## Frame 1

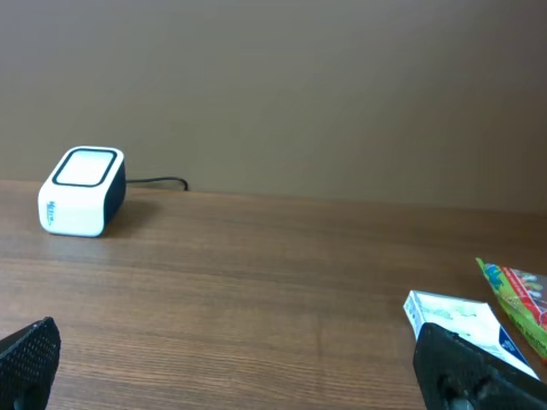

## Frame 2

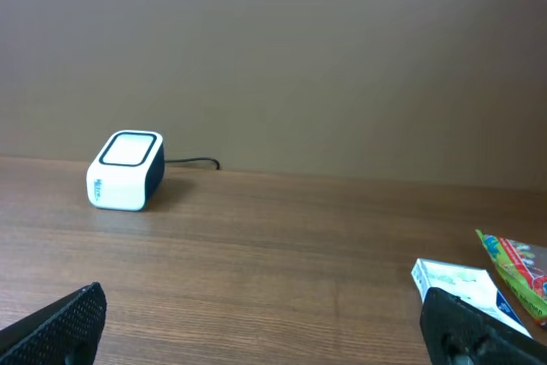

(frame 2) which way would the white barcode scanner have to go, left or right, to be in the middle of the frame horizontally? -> right
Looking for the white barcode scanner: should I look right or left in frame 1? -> left
